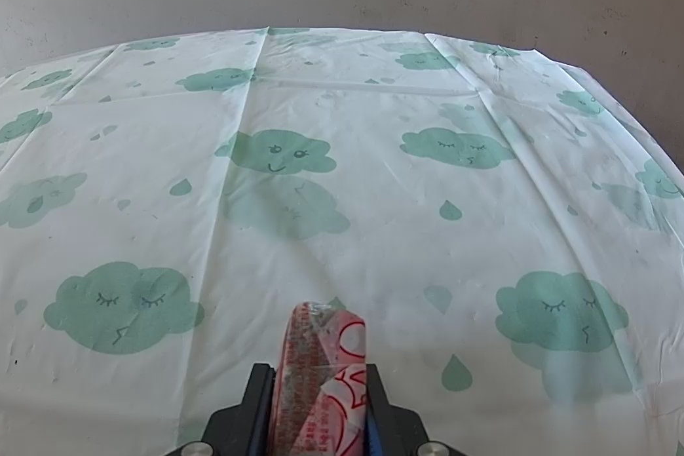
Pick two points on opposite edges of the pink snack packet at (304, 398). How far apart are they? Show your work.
Real span ≈ 2.3 cm
Endpoints: (272, 396), (365, 404)
Span in the image = √((365 - 272)² + (404 - 396)²) = 93 px
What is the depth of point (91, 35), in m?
0.91
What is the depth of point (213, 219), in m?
0.18
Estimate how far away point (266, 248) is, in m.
0.17
